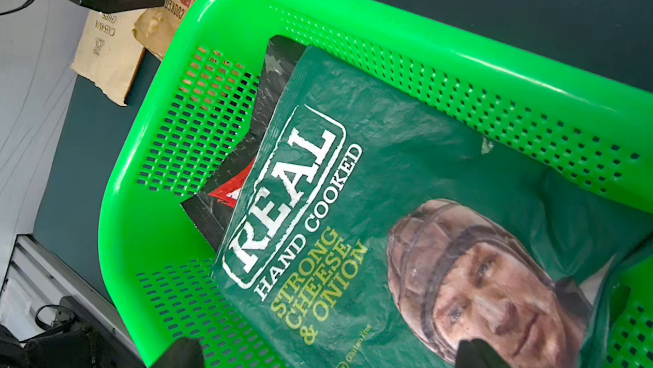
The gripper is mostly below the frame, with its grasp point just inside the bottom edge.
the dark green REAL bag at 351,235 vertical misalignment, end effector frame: down 57 millimetres
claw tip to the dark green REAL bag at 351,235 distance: 138 millimetres
